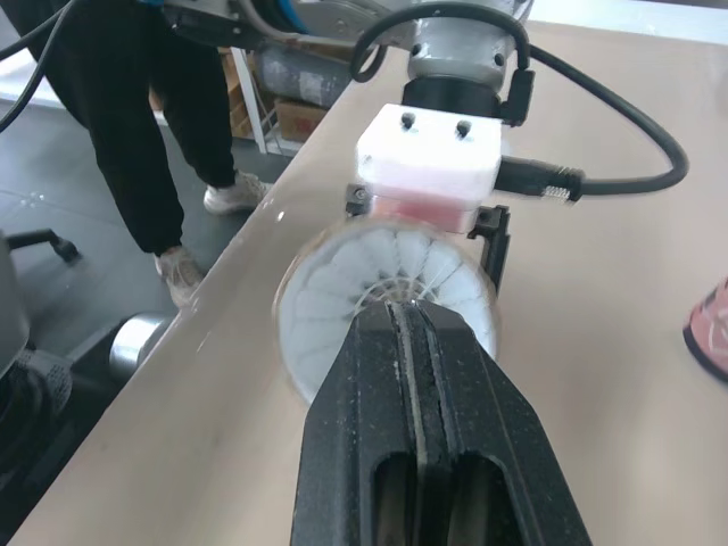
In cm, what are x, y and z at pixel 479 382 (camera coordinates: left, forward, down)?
(-1.7, 6.6, 1.6)

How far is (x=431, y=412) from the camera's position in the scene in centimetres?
6.1

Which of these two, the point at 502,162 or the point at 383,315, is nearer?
the point at 383,315

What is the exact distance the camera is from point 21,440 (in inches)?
12.33

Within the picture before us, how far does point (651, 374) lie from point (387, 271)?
0.665 ft

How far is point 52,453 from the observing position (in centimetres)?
33.0

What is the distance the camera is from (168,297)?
3.851 ft

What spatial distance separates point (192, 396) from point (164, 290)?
3.386ft

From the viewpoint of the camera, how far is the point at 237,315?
0.951 ft

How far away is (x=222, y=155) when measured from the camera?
3.903ft

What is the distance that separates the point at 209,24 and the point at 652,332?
0.342 metres

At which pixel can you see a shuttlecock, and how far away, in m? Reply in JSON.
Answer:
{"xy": [324, 313], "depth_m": 0.137}

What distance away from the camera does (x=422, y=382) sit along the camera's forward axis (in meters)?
0.065

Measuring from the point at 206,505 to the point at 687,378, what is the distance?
10.67 inches

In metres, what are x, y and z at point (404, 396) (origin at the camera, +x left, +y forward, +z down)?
(-0.005, 0.063, 0.017)

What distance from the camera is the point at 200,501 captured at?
0.720 feet

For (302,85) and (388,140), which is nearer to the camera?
(388,140)

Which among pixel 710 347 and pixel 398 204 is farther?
pixel 710 347
